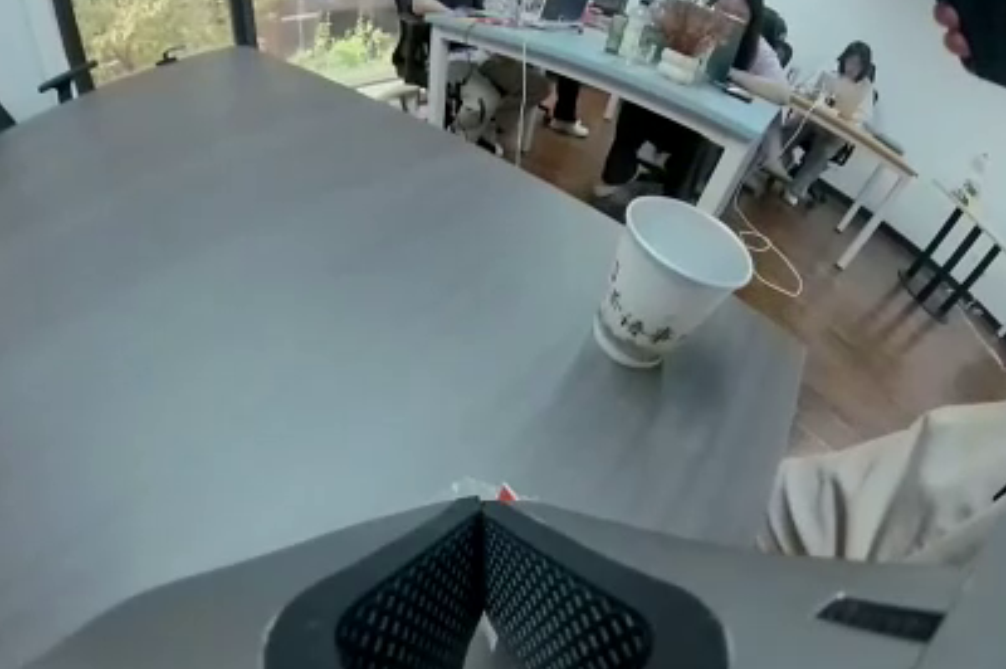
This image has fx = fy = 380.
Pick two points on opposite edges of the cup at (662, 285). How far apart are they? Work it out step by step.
Real span ≈ 6.7 cm
Edges: (616, 239), (700, 323)
Apparent span = sqrt((700 - 616)^2 + (323 - 239)^2) = 119 px
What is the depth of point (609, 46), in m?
1.040
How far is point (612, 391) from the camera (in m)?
0.226
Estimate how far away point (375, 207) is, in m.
0.325
